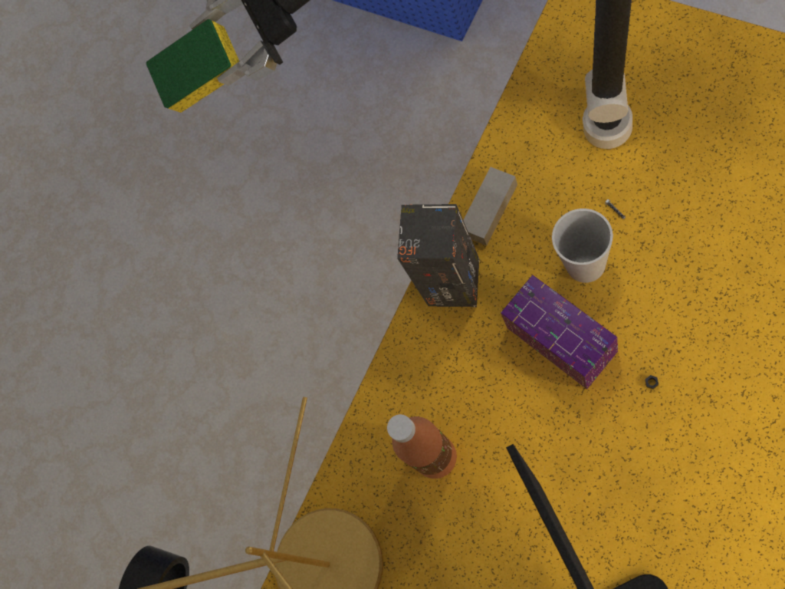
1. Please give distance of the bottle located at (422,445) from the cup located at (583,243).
~39 centimeters.
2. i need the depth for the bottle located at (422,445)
~124 centimeters.
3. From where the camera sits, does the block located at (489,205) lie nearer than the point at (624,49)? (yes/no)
No.
